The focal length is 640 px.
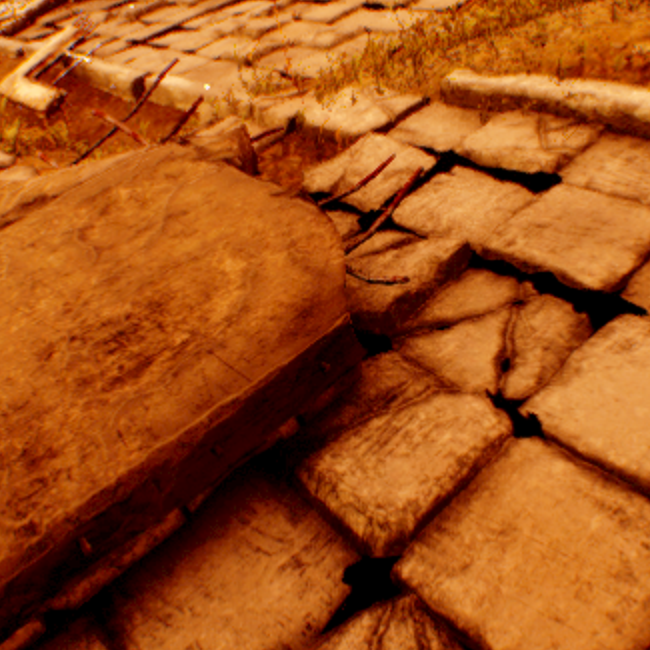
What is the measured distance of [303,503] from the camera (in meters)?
2.63

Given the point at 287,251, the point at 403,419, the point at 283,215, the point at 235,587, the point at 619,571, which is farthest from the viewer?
the point at 283,215

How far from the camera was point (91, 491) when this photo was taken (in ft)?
7.53

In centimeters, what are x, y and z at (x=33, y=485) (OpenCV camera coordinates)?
(-104, 57, 239)

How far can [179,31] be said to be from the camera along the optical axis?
1195cm

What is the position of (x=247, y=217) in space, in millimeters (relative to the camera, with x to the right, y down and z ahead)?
(-397, -569, 3405)

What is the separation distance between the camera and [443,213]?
3.97 metres

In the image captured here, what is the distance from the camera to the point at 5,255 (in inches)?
149

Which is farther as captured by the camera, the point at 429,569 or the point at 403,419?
the point at 403,419

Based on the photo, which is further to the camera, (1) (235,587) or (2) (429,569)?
(1) (235,587)

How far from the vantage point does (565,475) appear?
7.82ft

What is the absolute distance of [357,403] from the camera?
2823mm

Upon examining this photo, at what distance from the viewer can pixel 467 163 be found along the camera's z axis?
4.33 m

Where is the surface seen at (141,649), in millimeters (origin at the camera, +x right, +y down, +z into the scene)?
(-644, 1151, 2340)

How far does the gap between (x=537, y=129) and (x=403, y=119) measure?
48.9 inches

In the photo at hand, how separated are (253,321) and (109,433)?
2.33 ft

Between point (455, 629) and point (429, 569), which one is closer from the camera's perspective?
point (455, 629)

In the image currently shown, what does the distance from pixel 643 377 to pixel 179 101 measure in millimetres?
8054

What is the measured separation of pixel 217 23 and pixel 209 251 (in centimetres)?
994

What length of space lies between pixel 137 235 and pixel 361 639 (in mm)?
2449

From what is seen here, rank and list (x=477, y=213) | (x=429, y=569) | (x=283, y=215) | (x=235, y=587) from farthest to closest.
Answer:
1. (x=477, y=213)
2. (x=283, y=215)
3. (x=235, y=587)
4. (x=429, y=569)

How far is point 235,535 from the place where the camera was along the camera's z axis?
2591 mm

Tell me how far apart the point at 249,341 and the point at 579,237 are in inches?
74.5
